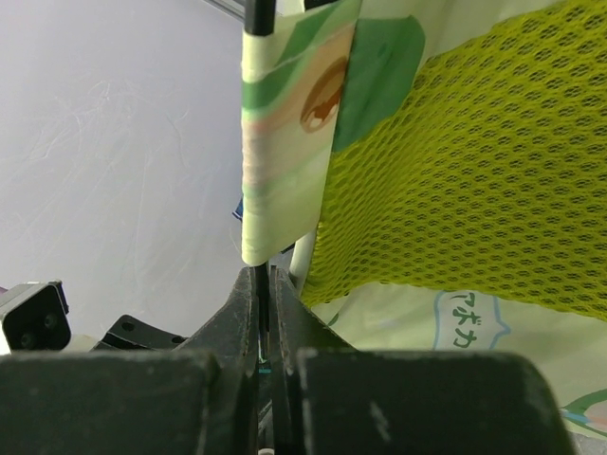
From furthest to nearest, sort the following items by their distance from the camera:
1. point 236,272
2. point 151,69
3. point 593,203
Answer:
1. point 236,272
2. point 151,69
3. point 593,203

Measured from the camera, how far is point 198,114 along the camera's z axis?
62.7 centimetres

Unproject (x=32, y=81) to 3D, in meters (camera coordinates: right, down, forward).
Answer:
(-0.362, -0.196, 0.515)

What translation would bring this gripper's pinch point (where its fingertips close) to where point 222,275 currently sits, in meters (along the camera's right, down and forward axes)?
(-0.128, 0.065, 0.552)

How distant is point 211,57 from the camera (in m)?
0.619

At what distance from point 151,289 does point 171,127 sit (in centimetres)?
26.1

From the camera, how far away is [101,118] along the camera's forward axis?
564mm

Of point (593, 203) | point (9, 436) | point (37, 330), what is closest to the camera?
point (9, 436)

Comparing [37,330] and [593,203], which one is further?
[37,330]

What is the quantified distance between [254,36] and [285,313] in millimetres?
61

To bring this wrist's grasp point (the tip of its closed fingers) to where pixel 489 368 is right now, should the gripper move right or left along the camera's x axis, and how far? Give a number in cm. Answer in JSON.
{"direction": "right", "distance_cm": 2.9}

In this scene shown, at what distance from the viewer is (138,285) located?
637 mm

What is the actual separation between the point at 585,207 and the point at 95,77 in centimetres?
59.0

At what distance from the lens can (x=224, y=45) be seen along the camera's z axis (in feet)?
2.048

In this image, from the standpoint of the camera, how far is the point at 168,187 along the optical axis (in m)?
0.627

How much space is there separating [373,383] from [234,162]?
65.9 cm

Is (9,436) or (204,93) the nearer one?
(9,436)

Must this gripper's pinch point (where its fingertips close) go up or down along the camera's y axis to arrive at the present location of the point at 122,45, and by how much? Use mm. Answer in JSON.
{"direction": "up", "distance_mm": 275}

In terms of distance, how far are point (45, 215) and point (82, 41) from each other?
0.248 meters

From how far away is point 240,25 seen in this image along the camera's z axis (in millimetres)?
629

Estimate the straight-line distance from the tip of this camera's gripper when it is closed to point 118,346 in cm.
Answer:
12.8

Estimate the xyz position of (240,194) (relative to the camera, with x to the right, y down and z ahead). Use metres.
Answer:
(-0.107, -0.055, 0.685)

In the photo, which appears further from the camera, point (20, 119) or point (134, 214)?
point (134, 214)

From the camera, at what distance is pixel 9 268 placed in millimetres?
544

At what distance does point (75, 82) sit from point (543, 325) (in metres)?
0.600

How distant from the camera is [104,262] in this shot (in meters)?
0.605

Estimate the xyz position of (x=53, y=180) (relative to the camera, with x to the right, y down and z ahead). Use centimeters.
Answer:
(-35.4, -6.7, 55.1)
